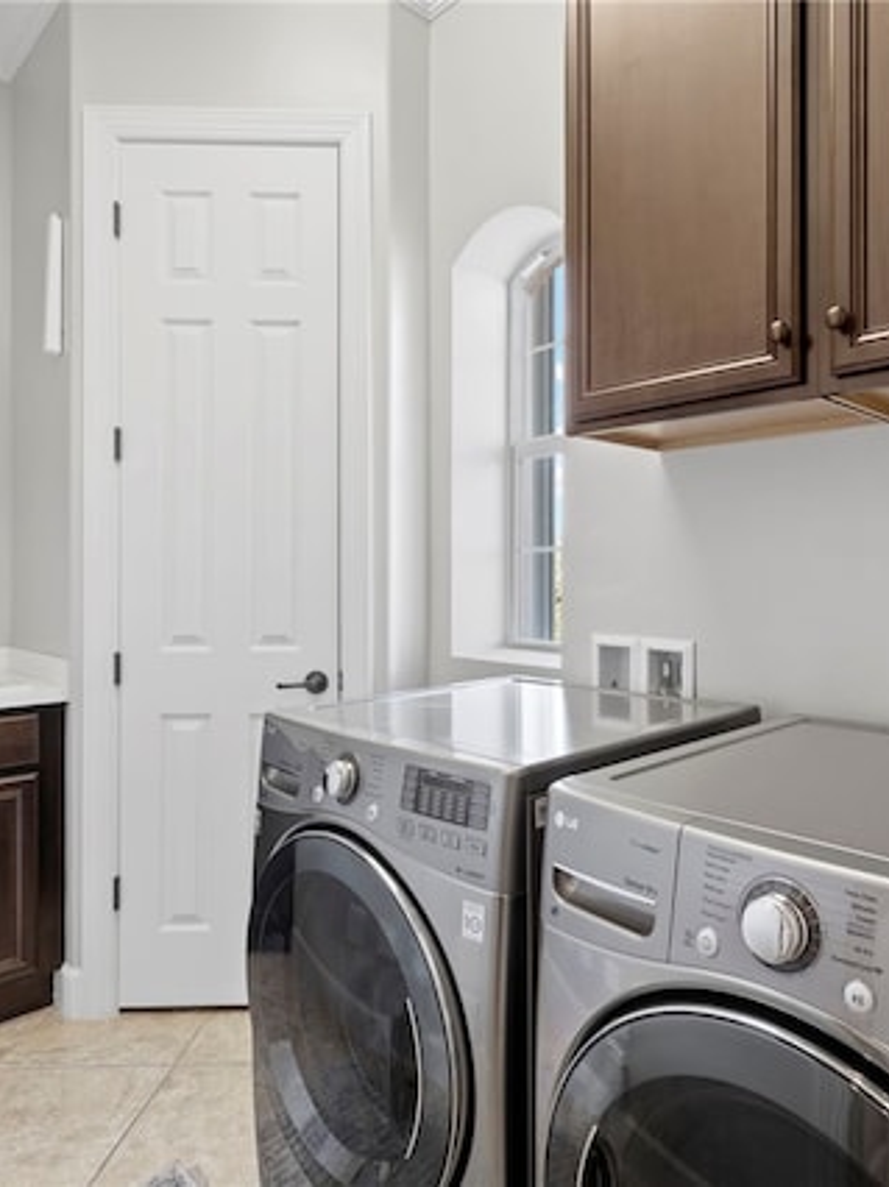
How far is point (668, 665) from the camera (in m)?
1.811
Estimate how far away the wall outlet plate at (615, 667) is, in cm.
191.1
